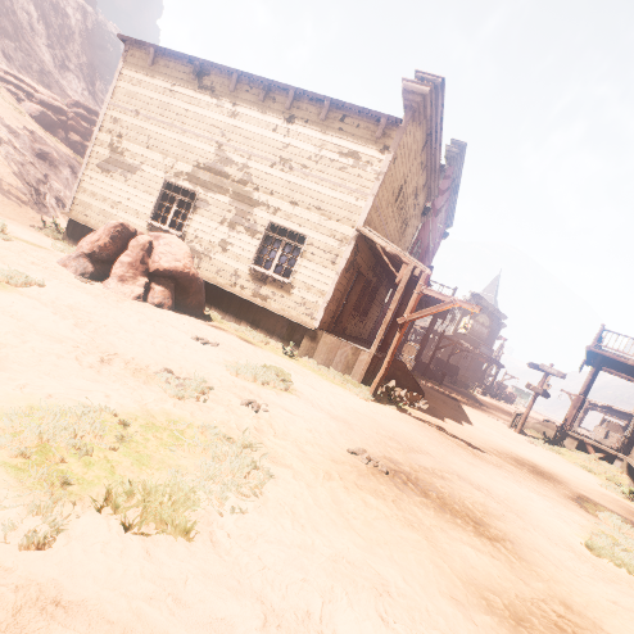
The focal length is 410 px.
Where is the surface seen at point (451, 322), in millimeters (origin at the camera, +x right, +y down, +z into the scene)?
(13302, 696, 40670)

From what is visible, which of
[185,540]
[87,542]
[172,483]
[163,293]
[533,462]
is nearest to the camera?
[87,542]

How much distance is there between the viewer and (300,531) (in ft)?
9.90

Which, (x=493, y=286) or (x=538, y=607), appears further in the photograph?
(x=493, y=286)

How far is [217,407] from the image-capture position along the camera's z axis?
16.3ft

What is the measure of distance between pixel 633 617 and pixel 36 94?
45.3m

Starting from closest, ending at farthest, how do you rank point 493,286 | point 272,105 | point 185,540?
point 185,540 < point 272,105 < point 493,286

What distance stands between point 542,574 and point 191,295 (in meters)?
9.61

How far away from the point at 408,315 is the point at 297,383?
3.36m

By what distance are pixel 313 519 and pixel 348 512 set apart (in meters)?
0.52

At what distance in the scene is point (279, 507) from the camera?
322 cm

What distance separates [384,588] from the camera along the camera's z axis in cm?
275

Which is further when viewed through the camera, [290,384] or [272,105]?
[272,105]

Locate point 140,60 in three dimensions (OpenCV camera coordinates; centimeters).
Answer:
(-588, -847, 1445)

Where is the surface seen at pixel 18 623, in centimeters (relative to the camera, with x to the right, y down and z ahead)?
(-117, 120, 153)

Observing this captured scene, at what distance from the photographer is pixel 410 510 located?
434 centimetres

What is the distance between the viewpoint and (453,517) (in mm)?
4685

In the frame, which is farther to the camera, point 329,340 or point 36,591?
point 329,340

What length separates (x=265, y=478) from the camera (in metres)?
3.65

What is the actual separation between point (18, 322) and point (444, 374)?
24736 mm

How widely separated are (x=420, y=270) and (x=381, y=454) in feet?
21.4

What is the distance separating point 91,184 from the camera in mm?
14604

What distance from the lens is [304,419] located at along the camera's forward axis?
612cm
